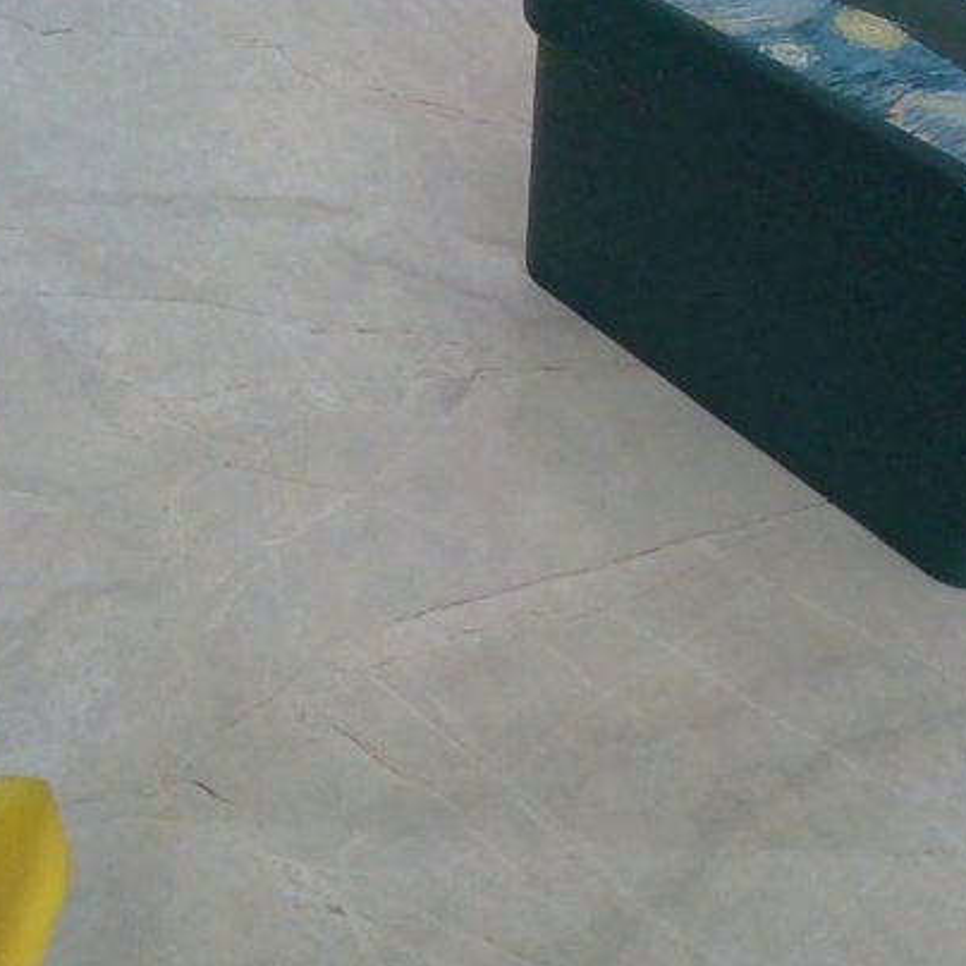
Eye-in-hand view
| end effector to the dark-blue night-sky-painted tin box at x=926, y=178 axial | 6.2 centimetres |
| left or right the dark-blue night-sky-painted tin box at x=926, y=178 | right |
